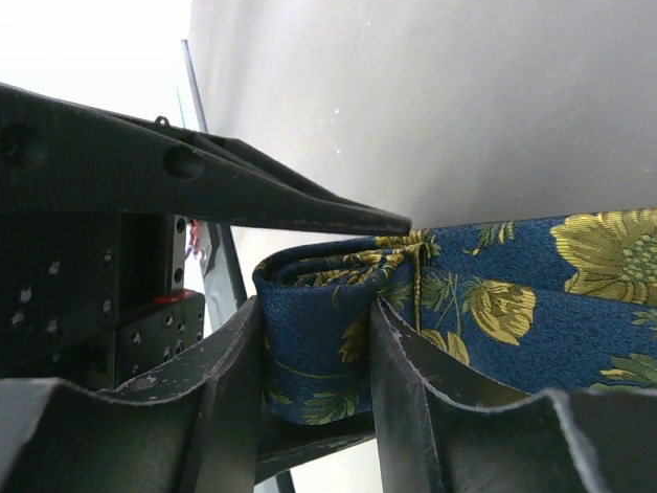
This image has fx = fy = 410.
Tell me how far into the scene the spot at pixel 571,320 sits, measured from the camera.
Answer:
around 10.1cm
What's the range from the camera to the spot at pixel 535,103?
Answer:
around 11.5cm
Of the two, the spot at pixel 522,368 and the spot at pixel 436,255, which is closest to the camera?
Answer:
the spot at pixel 522,368
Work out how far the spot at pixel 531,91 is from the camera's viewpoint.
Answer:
around 11.5cm
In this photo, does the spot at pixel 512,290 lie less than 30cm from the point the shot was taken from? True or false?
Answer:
true
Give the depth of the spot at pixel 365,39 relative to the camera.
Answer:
around 18.8cm
